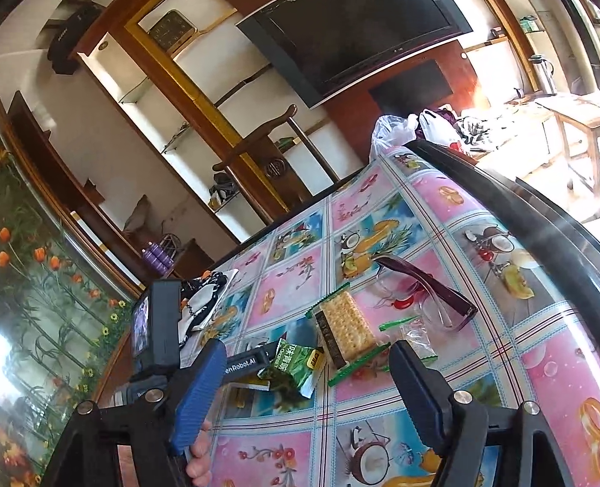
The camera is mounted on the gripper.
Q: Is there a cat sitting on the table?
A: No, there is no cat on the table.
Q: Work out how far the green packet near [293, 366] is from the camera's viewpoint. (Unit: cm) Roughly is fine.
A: 22 cm.
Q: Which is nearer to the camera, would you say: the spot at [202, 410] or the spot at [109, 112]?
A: The spot at [202, 410].
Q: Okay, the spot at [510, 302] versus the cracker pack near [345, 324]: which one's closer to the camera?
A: The spot at [510, 302].
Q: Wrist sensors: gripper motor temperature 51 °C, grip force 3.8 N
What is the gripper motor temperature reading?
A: 51 °C
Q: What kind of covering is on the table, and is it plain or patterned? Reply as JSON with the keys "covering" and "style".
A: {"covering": "tablecloth", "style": "patterned"}
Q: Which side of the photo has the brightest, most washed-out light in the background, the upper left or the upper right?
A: The upper right is the brightest and most washed out.
